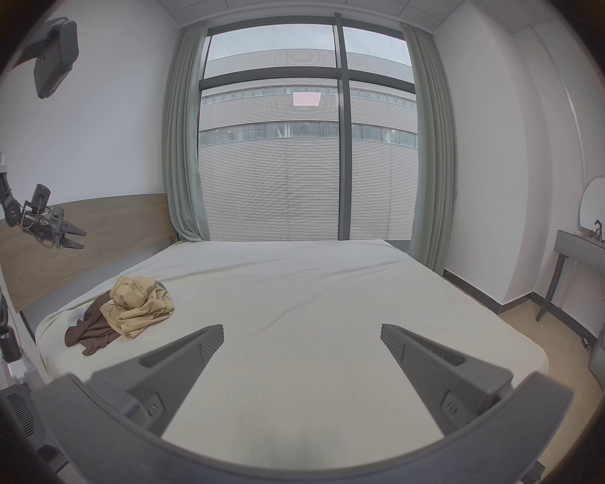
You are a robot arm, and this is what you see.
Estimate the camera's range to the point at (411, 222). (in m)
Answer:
roughly 1.484 m
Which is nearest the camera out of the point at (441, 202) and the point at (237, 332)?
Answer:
the point at (237, 332)
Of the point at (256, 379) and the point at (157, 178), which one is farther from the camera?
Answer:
the point at (157, 178)
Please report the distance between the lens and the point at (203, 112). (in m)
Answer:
roughly 1.231 m
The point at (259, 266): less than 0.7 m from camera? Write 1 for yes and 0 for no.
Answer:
0
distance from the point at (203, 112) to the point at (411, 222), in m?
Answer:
roughly 2.287 m
